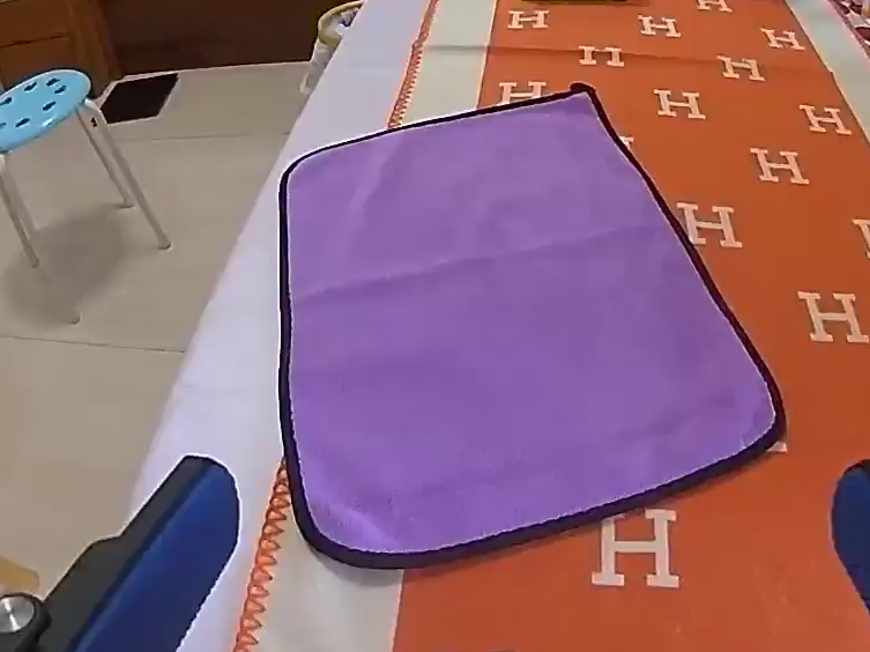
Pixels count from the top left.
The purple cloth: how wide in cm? 29.0
